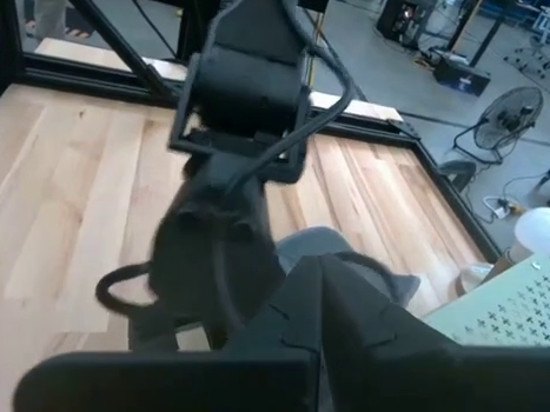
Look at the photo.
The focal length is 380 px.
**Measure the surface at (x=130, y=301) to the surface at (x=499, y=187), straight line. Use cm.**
Roughly 283.3 cm.

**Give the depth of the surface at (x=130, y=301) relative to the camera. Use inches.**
Roughly 14.6 in.

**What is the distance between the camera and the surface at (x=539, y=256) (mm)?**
Roughly 356 mm.

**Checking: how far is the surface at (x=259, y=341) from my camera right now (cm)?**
Roughly 6.0 cm.

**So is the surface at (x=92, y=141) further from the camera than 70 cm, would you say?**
No.

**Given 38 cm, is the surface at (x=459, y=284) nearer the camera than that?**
No.

